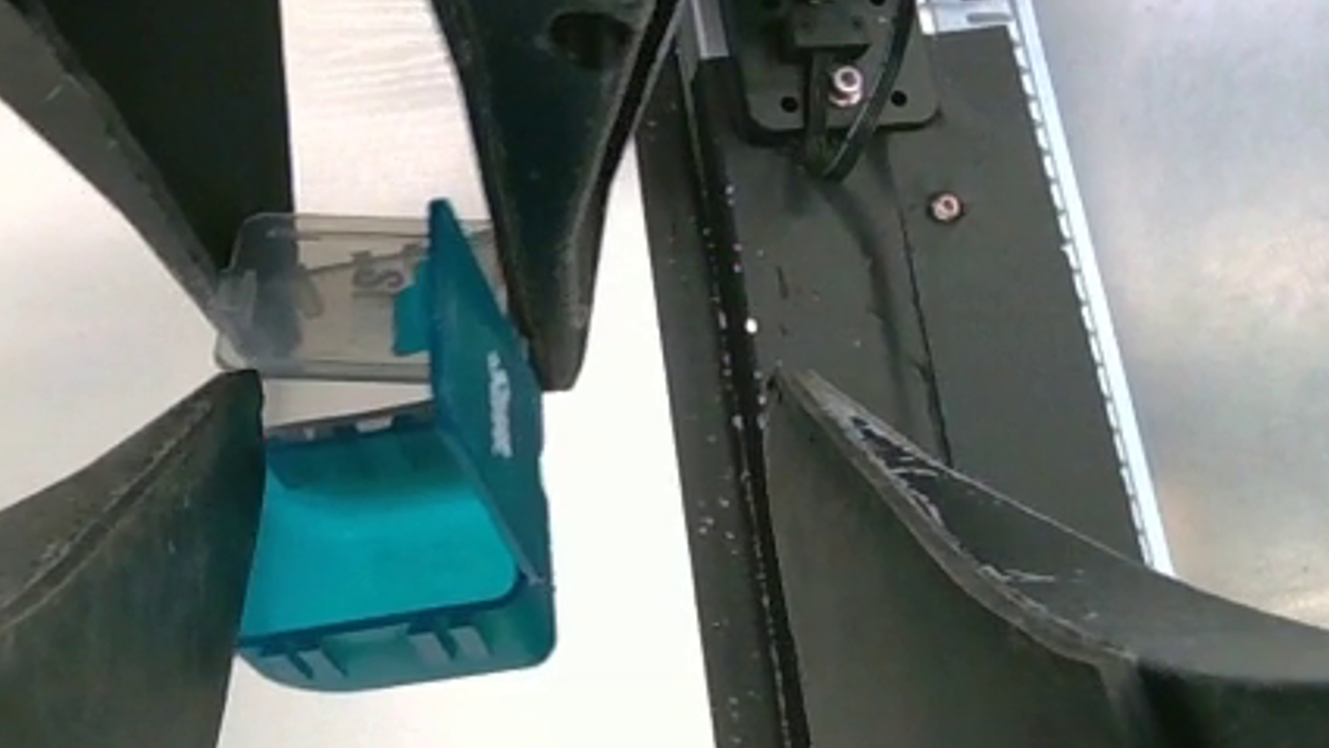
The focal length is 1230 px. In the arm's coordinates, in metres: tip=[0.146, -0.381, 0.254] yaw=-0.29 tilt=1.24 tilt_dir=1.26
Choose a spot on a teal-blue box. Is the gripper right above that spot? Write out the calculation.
Teal-blue box: pixel (414, 543)
Spot straight below the gripper: (514, 398)
Error right in the picture ≈ -0.012 m
Error up in the picture ≈ -0.016 m
Picture right, in the arm's axes = (cos(yaw), sin(yaw)) = (cos(-0.29), sin(-0.29)) = (0.958, -0.286)
Picture up, in the arm's axes = (-sin(yaw), cos(yaw)) = (0.286, 0.958)
Move = error right × picture right + error up × picture up = -0.012 × (0.958, -0.286) + (-0.016) × (0.286, 0.958) = (-0.016, -0.012) m
New position = tip + move = (0.146, -0.381) + (-0.016, -0.012) = (0.130, -0.393) m
Distance to move = √((-0.016)² + (-0.012)²) = 0.02000 m
Lined up (within 0.02 m)? 0.02000 ≥ 0.02, so no
